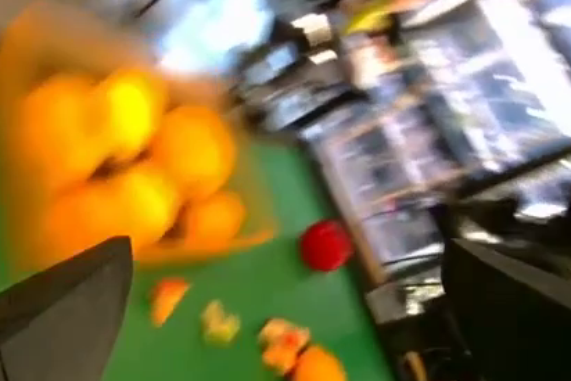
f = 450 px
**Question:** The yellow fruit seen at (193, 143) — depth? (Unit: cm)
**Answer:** Around 40.1 cm.

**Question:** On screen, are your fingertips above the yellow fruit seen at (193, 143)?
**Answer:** No.

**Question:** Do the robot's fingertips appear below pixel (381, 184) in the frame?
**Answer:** Yes.

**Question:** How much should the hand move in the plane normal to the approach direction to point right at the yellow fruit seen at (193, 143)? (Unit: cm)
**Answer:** Left 4.7 cm / down 4.9 cm.

